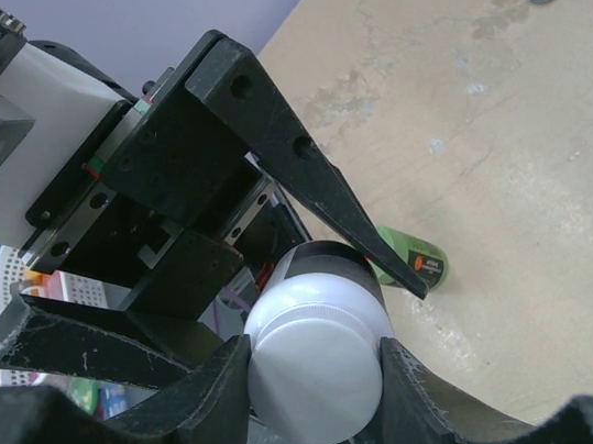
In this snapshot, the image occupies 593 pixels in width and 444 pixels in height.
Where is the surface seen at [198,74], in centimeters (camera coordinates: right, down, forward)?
(-3.0, -4.6, 14.9)

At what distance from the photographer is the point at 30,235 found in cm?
16.2

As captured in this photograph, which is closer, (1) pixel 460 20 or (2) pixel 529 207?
(2) pixel 529 207

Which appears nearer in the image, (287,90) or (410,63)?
(410,63)

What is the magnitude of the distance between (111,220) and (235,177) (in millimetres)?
58

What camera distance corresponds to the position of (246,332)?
0.500 ft

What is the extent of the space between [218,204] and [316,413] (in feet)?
0.36

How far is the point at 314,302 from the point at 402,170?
39.8 cm

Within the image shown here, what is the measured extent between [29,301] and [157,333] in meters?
0.05

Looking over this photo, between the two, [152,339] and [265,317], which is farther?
[152,339]

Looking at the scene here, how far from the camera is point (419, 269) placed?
1.387ft

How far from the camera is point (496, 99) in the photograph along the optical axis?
0.46 m

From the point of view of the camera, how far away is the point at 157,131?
156mm

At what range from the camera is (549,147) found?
0.42m

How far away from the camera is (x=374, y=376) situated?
0.438 feet

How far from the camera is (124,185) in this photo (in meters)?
0.16

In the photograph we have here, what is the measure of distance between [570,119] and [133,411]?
44.7cm

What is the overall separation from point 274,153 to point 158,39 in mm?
588

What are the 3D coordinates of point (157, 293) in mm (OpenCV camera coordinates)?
(-57, 30, 201)

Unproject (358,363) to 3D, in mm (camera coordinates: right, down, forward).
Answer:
(17, 40, 133)

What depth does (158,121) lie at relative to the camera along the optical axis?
0.505ft

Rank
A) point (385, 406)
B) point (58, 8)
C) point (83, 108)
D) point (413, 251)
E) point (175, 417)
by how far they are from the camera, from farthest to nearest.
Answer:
point (58, 8) → point (413, 251) → point (83, 108) → point (385, 406) → point (175, 417)

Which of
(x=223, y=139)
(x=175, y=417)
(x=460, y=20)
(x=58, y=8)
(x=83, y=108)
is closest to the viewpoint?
(x=175, y=417)
